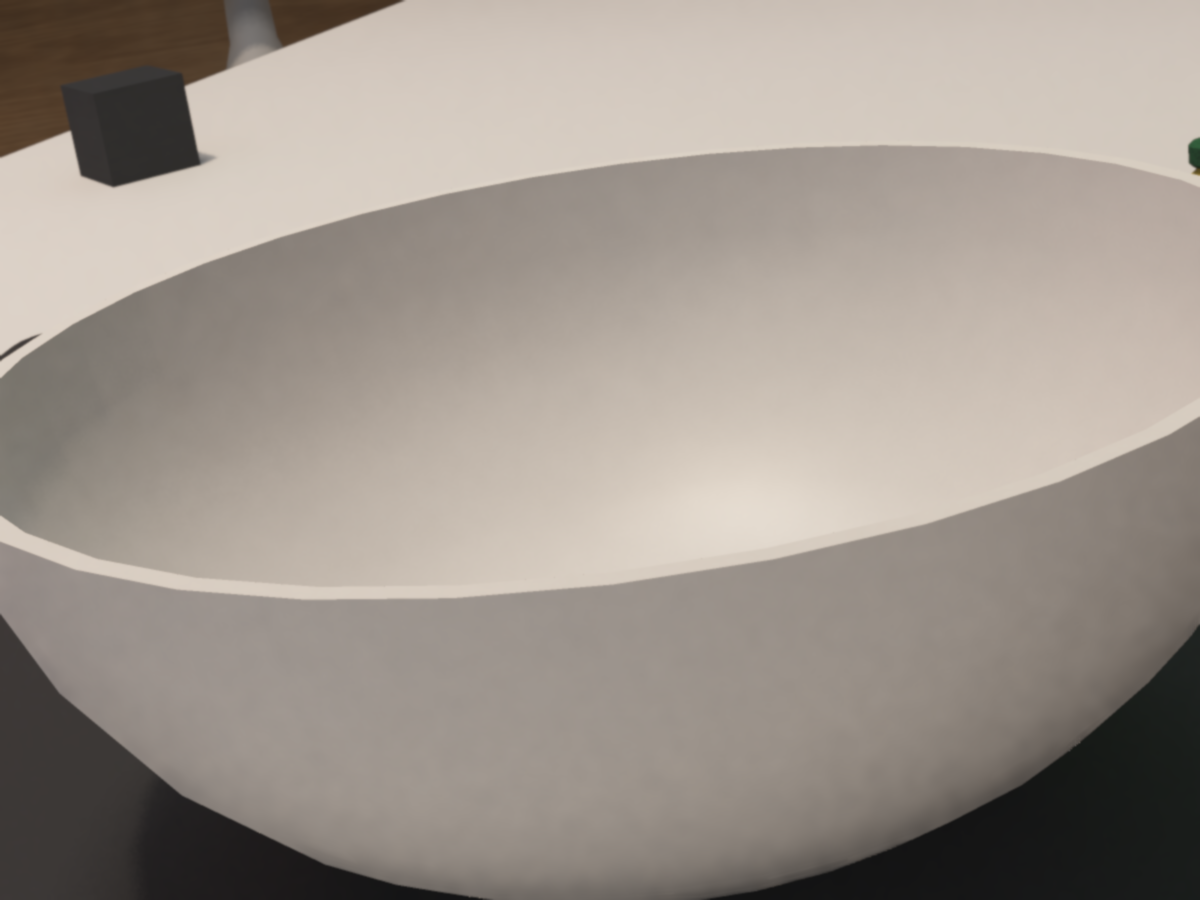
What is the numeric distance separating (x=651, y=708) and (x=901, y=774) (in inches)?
1.31

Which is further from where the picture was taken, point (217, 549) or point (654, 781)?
point (217, 549)

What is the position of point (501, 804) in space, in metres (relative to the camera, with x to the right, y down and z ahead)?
(-0.010, 0.038, 0.236)

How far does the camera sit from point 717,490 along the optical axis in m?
0.379

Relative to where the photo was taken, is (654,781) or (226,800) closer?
(654,781)

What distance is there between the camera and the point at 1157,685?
12.76 inches

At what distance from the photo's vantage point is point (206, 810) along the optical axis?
328 millimetres

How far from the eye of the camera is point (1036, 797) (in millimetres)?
299

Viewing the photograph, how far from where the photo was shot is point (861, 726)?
0.763 feet

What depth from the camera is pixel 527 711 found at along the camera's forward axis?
0.741ft

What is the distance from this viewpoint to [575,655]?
222 mm

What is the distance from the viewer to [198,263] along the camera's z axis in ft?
1.188

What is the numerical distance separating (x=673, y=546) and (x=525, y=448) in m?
0.032

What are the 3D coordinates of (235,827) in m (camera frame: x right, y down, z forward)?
(-0.053, 0.055, 0.322)

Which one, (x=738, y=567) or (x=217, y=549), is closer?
(x=738, y=567)

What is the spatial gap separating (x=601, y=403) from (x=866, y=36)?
473 mm

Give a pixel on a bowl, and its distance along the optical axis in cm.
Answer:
(615, 447), 38.4 cm
